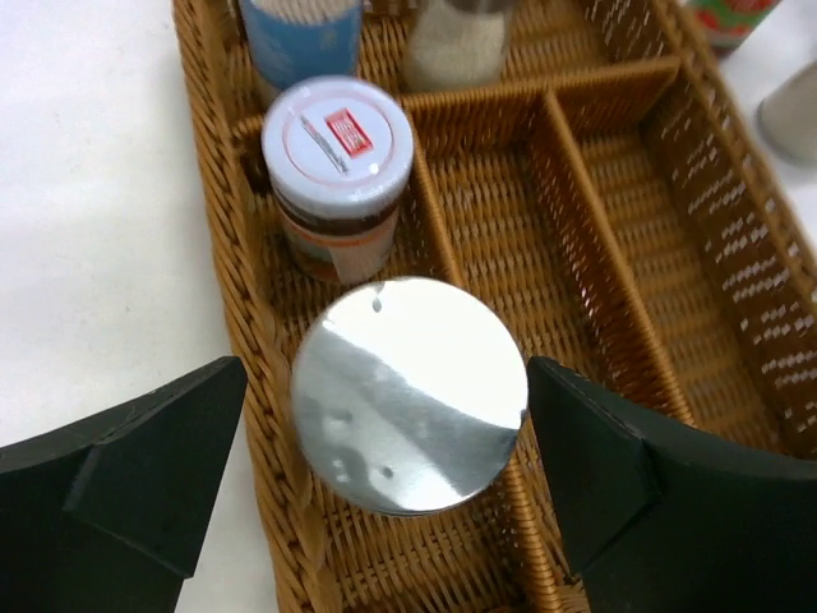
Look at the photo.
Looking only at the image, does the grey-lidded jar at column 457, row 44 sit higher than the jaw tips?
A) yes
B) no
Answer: A
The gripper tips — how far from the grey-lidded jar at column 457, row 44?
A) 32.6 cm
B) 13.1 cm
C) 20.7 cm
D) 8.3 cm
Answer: C
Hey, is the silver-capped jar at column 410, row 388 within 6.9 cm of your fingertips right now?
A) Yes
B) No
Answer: A
